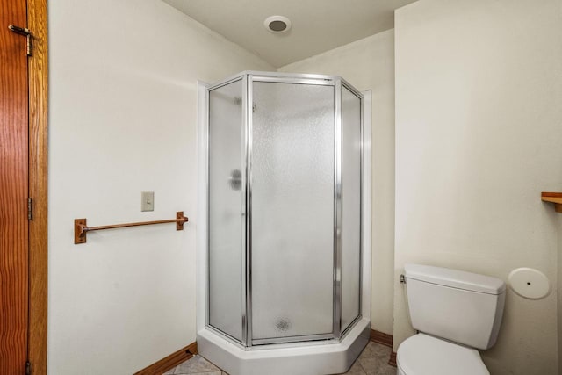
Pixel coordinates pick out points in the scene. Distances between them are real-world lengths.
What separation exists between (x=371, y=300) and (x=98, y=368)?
72.5 inches

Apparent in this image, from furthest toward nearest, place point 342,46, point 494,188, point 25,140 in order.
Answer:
point 342,46 → point 494,188 → point 25,140

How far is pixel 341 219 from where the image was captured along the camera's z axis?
70.6 inches

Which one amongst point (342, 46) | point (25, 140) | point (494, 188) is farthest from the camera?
point (342, 46)

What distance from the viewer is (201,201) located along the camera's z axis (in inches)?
76.9

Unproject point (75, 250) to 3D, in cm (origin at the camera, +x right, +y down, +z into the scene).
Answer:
(-104, 32, 136)

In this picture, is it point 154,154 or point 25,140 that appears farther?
point 154,154

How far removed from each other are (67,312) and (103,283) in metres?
0.19

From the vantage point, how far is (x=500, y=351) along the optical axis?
1.47m

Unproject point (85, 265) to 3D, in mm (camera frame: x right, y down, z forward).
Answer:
(-1015, 406, 1397)

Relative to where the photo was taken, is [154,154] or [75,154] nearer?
[75,154]

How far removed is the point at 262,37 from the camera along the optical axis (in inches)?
84.1

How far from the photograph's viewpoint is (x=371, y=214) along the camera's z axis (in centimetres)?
215

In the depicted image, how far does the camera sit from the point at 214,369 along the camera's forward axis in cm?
175

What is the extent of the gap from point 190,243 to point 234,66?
147 cm

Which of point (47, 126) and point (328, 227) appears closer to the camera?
point (47, 126)

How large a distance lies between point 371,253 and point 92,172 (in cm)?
196

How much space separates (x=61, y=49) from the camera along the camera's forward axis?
4.29 ft

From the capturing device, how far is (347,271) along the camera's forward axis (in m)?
1.94

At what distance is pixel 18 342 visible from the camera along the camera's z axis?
3.91 ft

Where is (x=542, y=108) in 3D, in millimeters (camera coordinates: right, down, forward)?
(1325, -401, 1364)

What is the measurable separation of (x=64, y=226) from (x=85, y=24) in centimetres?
104

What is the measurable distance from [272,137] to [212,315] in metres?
1.34
